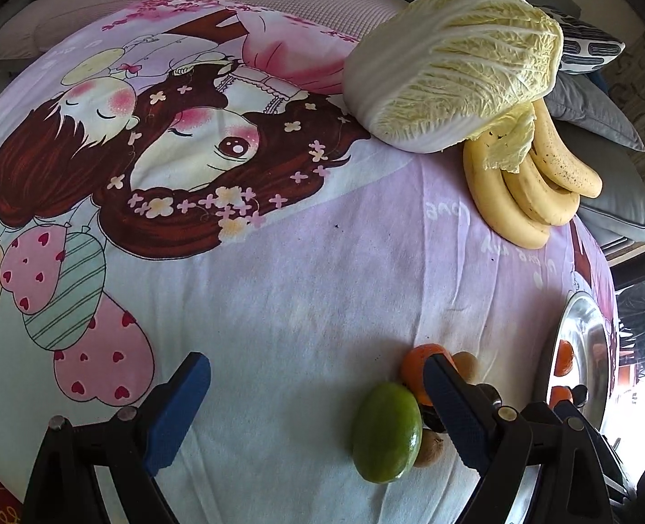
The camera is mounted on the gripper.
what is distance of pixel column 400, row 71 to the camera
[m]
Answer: 0.141 m
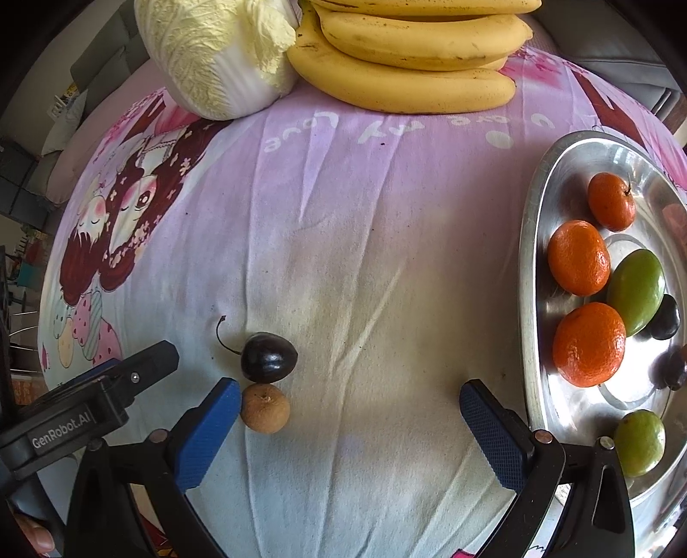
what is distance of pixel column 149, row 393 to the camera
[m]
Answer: 0.145 m
